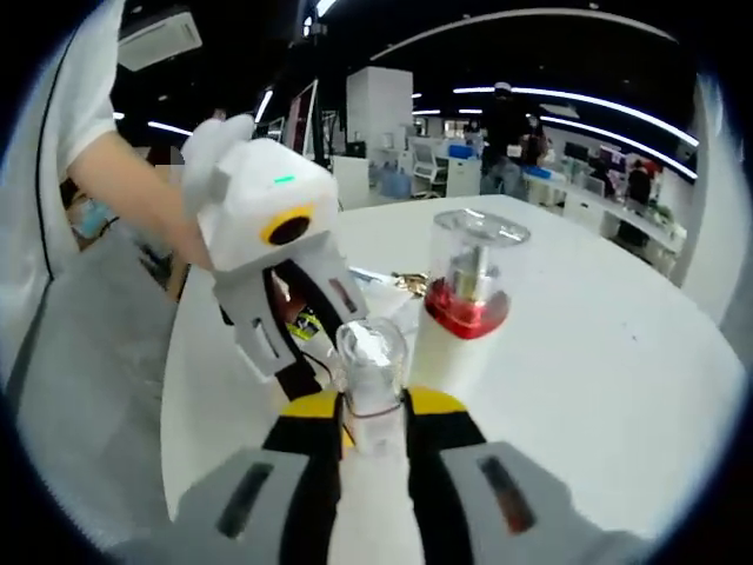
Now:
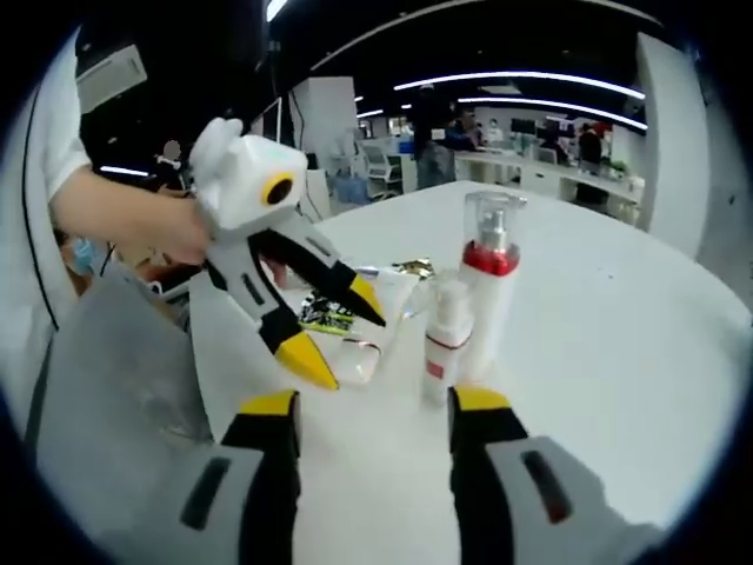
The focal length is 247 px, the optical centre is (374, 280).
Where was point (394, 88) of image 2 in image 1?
[454, 91]
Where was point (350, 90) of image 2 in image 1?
[408, 85]
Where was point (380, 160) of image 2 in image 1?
[428, 160]
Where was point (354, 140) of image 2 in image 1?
[406, 136]
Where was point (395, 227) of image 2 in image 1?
[414, 233]
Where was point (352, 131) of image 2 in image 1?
[405, 126]
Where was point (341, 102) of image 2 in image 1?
[398, 97]
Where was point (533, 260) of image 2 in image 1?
[552, 300]
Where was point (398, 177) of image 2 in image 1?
[443, 179]
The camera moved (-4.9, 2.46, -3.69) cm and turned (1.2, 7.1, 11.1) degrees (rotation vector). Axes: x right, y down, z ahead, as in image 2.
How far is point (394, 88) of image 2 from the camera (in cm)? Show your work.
Same point in image 1: (454, 91)
Lens distortion: too large to triangulate
Depth by eye ≈ 394.9 cm
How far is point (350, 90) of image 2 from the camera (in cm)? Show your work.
Same point in image 1: (408, 85)
Lens distortion: too large to triangulate
Depth by eye ≈ 382.3 cm
